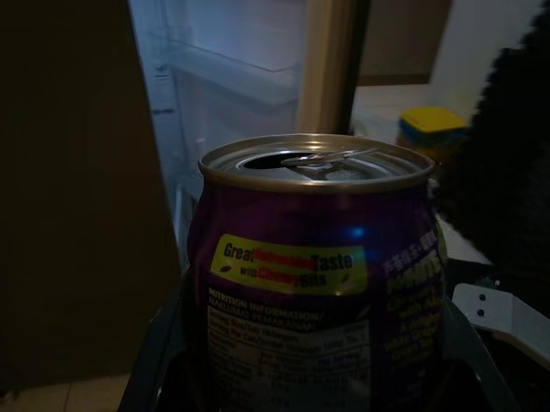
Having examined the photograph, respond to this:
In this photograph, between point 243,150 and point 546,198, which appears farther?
point 546,198

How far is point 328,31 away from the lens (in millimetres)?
532

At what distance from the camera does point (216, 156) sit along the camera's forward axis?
0.080 meters

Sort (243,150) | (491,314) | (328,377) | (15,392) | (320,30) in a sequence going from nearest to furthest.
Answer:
(328,377) < (243,150) < (491,314) < (320,30) < (15,392)

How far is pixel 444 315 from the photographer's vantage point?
70mm

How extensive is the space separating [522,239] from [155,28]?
1172 millimetres

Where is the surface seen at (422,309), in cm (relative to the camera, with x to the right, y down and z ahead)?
(2.7, 1.9, 6.3)

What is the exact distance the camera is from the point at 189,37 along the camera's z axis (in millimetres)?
812

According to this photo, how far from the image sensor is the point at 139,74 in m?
0.433

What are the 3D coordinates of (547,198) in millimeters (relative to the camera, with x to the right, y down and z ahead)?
(781, -26, 974)

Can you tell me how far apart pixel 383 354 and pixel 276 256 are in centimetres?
2.6

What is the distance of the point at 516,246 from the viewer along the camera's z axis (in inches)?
40.82

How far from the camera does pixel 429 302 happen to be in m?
0.063

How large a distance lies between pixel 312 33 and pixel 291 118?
0.154m

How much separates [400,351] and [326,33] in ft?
1.845

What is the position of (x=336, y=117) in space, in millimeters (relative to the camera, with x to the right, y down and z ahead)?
(109, -162, 613)

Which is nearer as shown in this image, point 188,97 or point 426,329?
point 426,329

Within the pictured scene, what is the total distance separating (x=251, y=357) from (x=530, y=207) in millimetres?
1232

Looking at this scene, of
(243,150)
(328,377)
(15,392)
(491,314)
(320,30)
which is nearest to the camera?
(328,377)

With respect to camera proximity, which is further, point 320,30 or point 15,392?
point 15,392

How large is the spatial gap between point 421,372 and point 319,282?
2.9 cm

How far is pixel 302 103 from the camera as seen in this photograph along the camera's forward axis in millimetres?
613

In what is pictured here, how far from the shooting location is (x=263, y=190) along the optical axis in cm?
5.7
